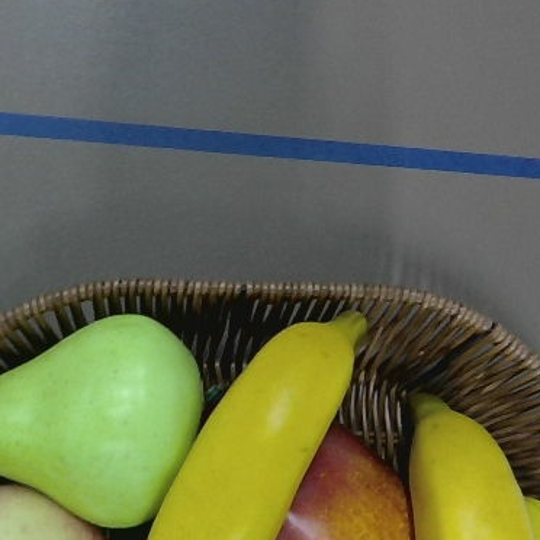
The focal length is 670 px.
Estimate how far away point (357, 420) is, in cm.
30.3
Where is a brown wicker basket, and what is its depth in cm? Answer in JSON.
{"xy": [433, 344], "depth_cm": 28.7}
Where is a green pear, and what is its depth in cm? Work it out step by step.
Location: (90, 424)
Edge pixels: (43, 491), (133, 314)
Size in the image = √((133 − 43)² + (491 − 314)²) = 199 px
Physical size ≈ 7.1 cm
Distance from the camera = focal length × physical size ÷ size in the image = 670 × 7.1 ÷ 199 = 23.9 cm
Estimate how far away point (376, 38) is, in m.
0.32
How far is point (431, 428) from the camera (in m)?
0.25
